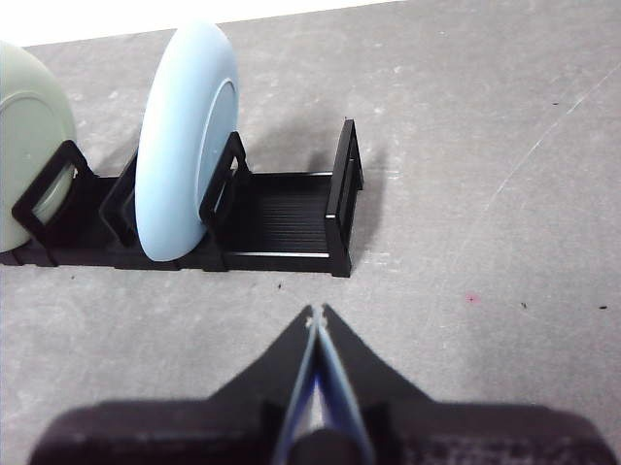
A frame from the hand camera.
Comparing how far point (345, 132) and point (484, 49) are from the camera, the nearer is point (345, 132).
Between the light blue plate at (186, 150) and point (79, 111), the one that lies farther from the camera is point (79, 111).
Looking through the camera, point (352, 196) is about 41.1 centimeters away.
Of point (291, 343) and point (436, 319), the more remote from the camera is point (436, 319).
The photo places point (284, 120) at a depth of 54.3 centimeters.
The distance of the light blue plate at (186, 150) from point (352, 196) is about 17.1 centimeters.
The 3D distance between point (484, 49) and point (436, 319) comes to 38.9 centimeters.
